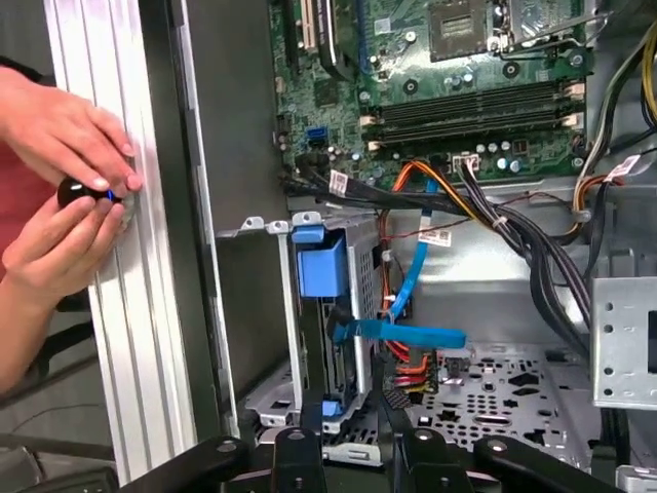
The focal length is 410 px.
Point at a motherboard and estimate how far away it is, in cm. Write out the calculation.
Pixel: (386, 82)
Opposite edges: (276, 93), (585, 93)
Apparent span = 585 - 276 = 309 px
Real span ≈ 24.4 cm
Depth = focal length × real span / apparent span = 410 × 24.4 / 309 = 32.4 cm
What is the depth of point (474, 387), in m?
0.301
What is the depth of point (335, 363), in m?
0.241
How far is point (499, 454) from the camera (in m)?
0.108
